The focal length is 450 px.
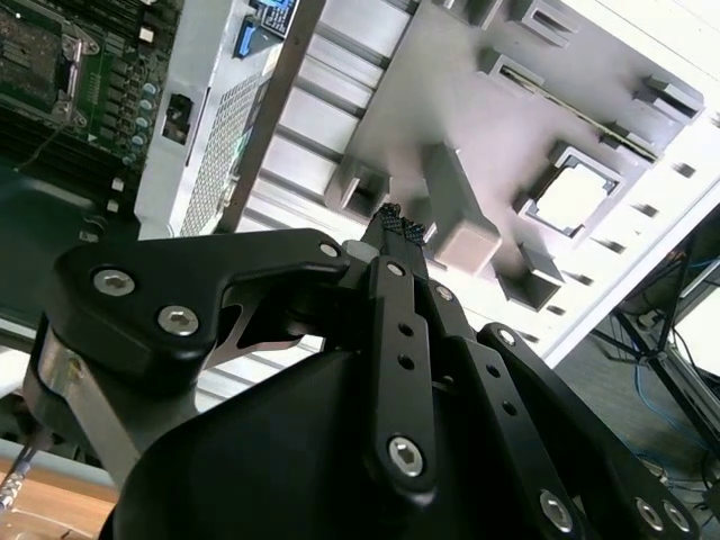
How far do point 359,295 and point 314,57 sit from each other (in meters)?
0.266

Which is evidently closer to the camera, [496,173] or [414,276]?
[414,276]

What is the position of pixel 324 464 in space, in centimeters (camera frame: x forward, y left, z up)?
(6.4, 0.5, -2.8)

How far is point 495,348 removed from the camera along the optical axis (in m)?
0.114

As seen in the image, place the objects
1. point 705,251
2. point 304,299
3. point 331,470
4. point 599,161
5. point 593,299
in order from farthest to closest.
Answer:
1. point 705,251
2. point 593,299
3. point 599,161
4. point 304,299
5. point 331,470

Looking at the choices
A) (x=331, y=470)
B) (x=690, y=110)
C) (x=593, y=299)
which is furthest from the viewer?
(x=593, y=299)

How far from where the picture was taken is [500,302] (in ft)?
1.414

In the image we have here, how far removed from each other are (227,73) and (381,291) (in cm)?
13.9

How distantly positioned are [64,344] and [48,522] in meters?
1.031

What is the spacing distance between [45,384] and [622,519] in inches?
4.14

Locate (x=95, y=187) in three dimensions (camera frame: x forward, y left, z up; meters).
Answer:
(0.357, 0.212, 0.065)

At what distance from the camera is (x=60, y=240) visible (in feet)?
1.036

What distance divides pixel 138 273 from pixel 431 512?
61mm

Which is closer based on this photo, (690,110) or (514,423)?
(514,423)

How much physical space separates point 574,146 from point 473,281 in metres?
0.145

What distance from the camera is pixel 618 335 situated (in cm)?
133.6

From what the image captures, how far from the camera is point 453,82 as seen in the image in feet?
1.059

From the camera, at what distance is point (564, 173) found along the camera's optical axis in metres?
0.339

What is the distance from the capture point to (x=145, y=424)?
0.219 ft

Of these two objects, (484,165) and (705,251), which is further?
(705,251)

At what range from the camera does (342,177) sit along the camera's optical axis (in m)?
0.364

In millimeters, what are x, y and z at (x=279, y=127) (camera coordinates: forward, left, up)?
(350, 62, 110)

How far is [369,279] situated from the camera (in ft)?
0.371
